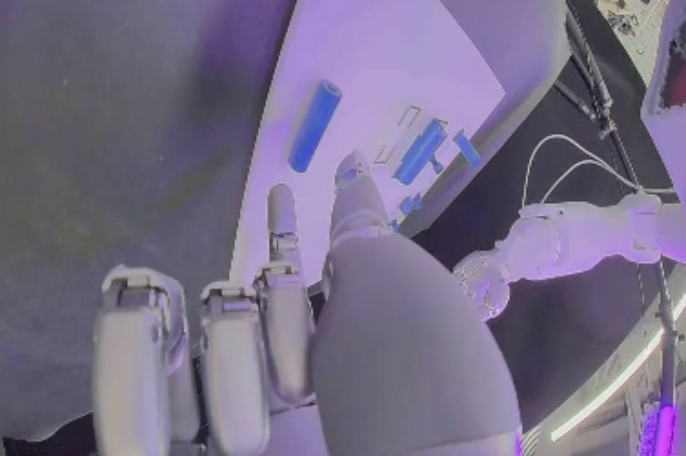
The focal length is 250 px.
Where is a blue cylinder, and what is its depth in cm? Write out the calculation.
Location: (324, 100)
Endpoints: (293, 169), (333, 84)
Size in pixels = √((333 - 293)² + (169 - 84)²) = 94 px
Physical size ≈ 4.9 cm
Depth = focal length · physical size / size in pixels = 250 · 4.9 / 94 = 13.0 cm
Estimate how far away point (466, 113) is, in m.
0.28
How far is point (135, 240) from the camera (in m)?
0.13
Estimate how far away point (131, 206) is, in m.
0.11
